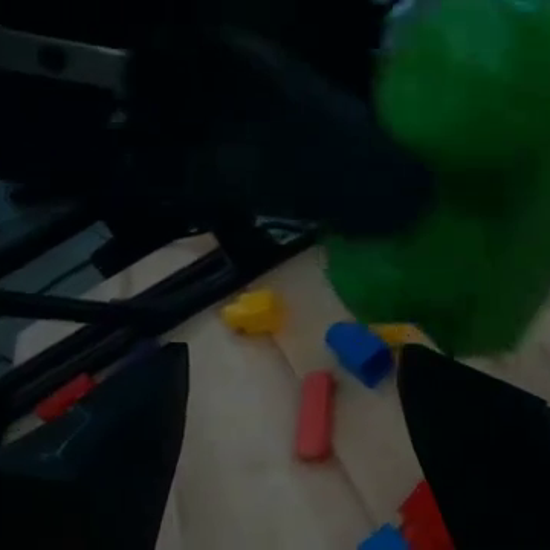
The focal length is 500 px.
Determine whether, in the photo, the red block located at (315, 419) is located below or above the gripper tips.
Below

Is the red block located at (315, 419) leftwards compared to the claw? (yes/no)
No

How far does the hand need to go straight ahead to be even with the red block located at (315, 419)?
Approx. 23.5 cm

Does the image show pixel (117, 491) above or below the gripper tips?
Below

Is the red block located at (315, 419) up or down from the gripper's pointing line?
Down

